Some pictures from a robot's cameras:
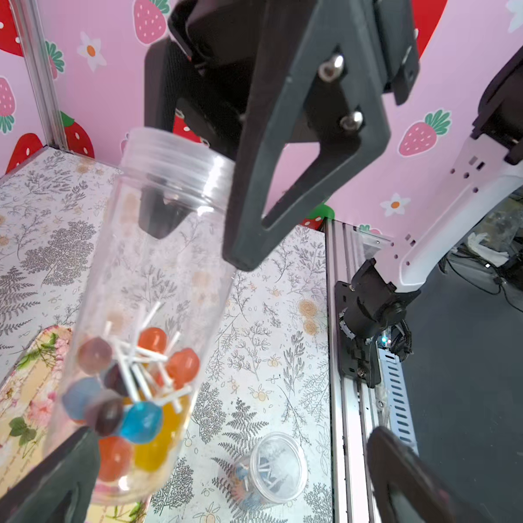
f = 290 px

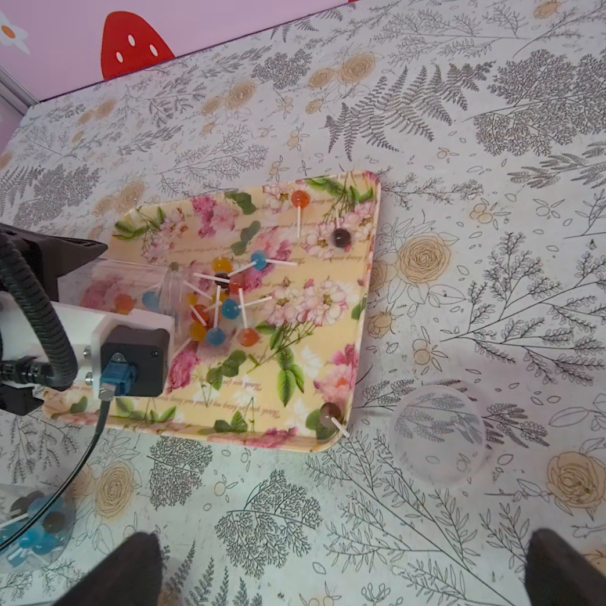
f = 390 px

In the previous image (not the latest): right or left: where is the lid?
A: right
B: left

B

